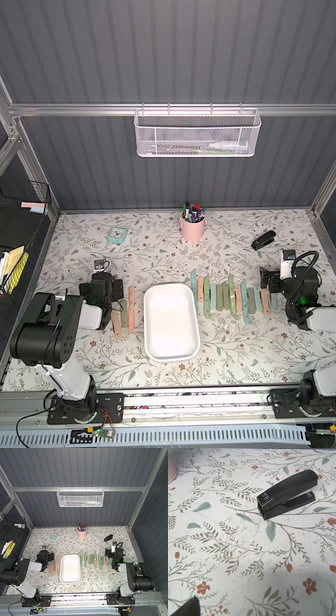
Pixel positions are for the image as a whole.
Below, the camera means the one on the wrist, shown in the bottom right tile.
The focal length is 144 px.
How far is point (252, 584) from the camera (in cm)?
17.6
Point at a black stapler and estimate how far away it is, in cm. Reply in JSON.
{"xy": [287, 493], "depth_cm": 22.0}
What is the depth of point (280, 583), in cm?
17.6
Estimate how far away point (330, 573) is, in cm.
18.3
